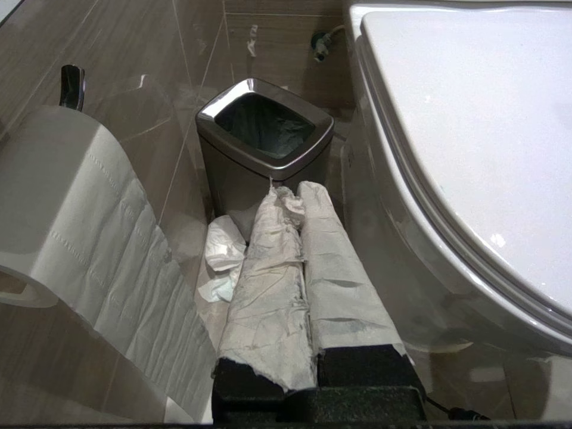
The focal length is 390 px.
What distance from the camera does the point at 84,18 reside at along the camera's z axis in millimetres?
346

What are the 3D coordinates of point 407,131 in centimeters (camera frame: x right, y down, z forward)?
(13.9, -9.5, 45.8)

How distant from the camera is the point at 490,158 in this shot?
0.434 metres

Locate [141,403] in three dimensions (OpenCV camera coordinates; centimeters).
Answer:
(-21.2, 27.8, 54.8)

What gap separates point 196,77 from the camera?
2.454ft

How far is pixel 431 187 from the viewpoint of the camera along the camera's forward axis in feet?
1.362

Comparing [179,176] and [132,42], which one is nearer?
[132,42]

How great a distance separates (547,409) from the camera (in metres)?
0.735

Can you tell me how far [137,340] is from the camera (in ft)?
0.975

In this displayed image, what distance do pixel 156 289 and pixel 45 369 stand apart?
12.8 centimetres

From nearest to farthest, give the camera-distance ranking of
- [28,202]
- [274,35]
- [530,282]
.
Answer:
[28,202] < [530,282] < [274,35]

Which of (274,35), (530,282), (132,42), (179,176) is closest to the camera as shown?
(530,282)

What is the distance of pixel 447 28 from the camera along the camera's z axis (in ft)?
1.908

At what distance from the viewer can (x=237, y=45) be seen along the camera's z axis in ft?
3.377

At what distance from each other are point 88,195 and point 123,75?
27.3 cm

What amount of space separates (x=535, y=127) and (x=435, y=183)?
0.152 metres

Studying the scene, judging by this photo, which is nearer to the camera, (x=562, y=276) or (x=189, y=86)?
(x=562, y=276)

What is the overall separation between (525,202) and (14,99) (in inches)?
18.05

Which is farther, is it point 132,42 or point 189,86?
point 189,86

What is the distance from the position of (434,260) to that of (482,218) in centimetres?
6.6

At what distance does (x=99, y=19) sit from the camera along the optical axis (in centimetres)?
37.2

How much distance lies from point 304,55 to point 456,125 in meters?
0.697

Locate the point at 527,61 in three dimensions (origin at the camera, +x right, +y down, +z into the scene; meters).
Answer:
(0.317, -0.202, 0.535)
